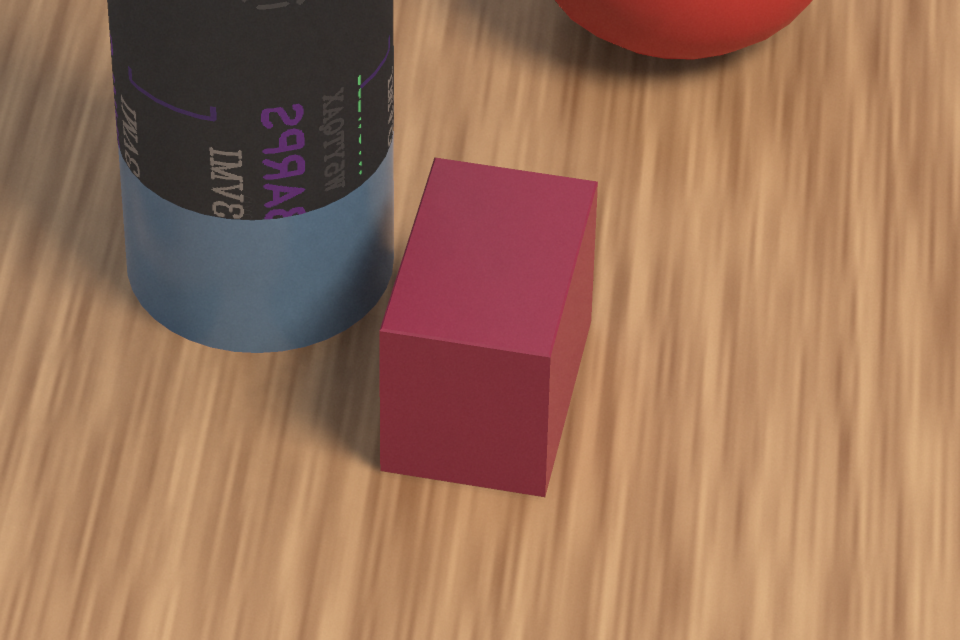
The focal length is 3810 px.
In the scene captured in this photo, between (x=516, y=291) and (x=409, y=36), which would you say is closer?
(x=516, y=291)

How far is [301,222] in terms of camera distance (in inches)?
31.83

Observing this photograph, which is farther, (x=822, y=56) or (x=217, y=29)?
(x=822, y=56)

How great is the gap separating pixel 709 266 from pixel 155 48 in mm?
146

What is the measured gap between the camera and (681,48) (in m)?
0.880

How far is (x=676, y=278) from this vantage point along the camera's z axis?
2.795ft

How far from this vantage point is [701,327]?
2.759ft

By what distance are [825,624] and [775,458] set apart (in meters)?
0.047

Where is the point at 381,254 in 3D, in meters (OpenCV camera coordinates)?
(-0.022, -0.014, 0.838)

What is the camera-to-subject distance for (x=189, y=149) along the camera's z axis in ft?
2.607

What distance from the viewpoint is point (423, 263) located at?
0.792 meters

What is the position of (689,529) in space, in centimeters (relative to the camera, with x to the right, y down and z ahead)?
(4.4, 4.4, 79.8)

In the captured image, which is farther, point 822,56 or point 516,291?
point 822,56

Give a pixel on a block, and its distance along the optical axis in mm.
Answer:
(487,326), 779 mm

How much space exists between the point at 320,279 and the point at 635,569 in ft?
0.315

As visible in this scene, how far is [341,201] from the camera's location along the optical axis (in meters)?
0.811

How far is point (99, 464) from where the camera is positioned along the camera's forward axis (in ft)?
2.655

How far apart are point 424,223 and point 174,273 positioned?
0.197 ft
